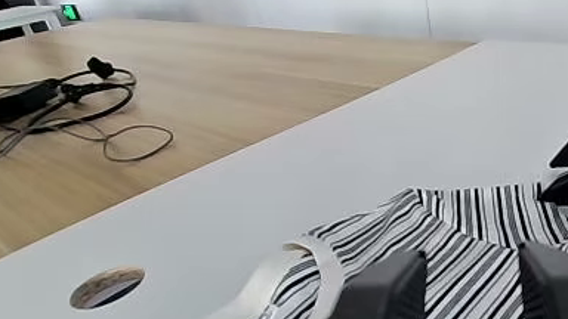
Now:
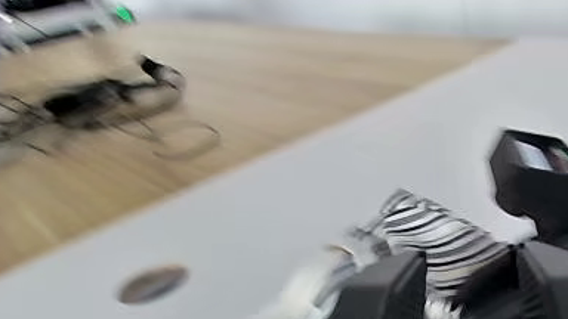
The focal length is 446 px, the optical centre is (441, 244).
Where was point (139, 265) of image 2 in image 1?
[94, 269]
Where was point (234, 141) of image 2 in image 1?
[189, 142]
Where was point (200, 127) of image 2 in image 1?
[153, 129]
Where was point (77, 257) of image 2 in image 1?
[26, 262]
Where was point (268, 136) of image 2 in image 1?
[226, 137]
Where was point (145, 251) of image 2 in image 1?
[98, 254]
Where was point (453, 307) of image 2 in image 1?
hidden
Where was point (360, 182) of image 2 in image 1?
[320, 181]
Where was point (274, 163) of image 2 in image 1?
[232, 163]
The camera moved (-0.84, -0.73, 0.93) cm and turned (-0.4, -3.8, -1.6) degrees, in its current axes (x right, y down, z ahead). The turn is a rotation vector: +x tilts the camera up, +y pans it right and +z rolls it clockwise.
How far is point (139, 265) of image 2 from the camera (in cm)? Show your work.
Same point in image 1: (94, 269)
Lens distortion: small
With the camera's turn undone = (94, 269) rotated by (0.4, 3.8, 1.6) degrees = (139, 256)
Disparity in y = 256 - 265 = -9 px, too small to triangulate
Depth by eye ~ 36.0 cm
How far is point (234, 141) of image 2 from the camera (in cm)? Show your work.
Same point in image 1: (189, 142)
Lens distortion: small
With the camera's turn undone = (189, 142) rotated by (0.4, 3.8, 1.6) degrees = (229, 136)
Disparity in x = 229 - 234 = -5 px, too small to triangulate
Depth by eye ~ 55.7 cm
